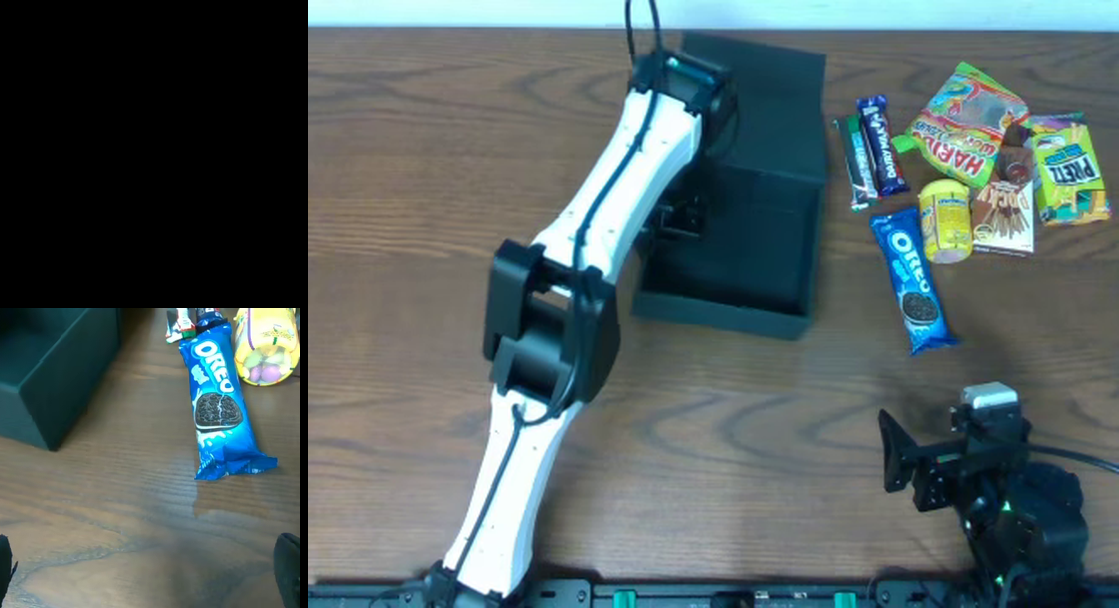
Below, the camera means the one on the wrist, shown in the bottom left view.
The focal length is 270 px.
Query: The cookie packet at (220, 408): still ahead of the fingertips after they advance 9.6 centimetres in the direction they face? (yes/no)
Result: yes
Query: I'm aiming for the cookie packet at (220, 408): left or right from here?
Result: right
